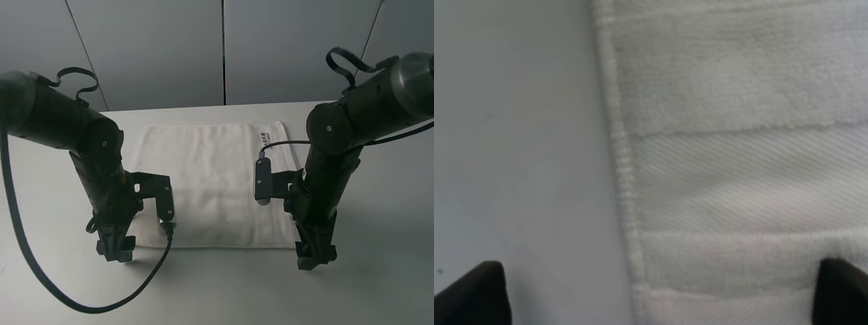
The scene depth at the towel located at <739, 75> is 0.101 m.
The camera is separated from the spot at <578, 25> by 0.104 m.
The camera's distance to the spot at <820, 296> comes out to 0.115 m.
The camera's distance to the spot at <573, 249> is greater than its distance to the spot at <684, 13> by 0.030 m.
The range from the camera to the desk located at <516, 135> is 0.118 m.
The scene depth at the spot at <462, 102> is 0.117 m.
